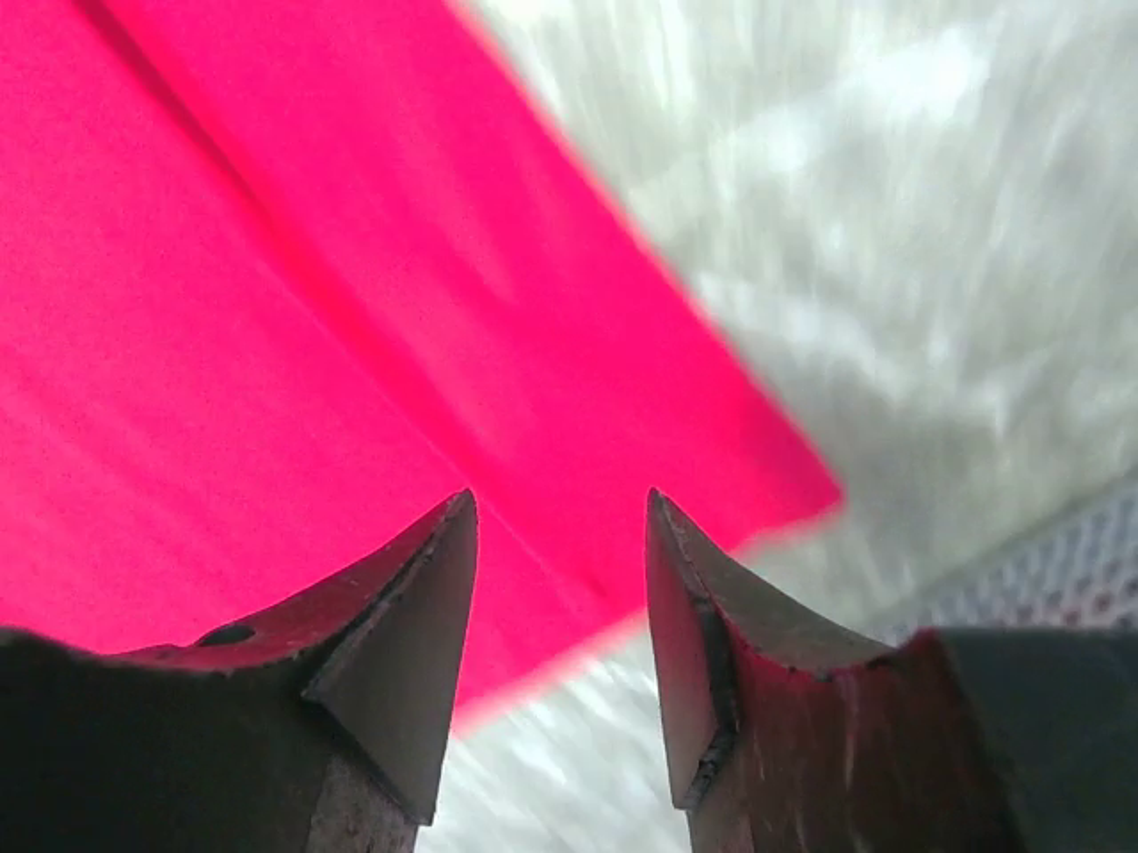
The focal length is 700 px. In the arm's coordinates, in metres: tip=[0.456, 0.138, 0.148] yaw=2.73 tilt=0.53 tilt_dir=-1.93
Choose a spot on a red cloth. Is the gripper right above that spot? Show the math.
Red cloth: pixel (322, 292)
Spot straight below the gripper: (583, 358)
Offset right in the picture ≈ -0.098 m
Offset up in the picture ≈ 0.026 m
Picture right, in the arm's axes = (cos(yaw), sin(yaw)) = (cos(2.73), sin(2.73)) = (-0.916, 0.400)
Picture up, in the arm's axes = (-sin(yaw), cos(yaw)) = (-0.400, -0.916)
Move = offset right × picture right + offset up × picture up = -0.098 × (-0.916, 0.400) + 0.026 × (-0.400, -0.916) = (0.079, -0.063) m
Target = tip + move = (0.456, 0.138) + (0.079, -0.063) = (0.535, 0.075) m
Length of the move = √(0.079² + (-0.063)²) = 0.101 m
Lined up (within 0.02 m)? 0.101 ≥ 0.02, so no
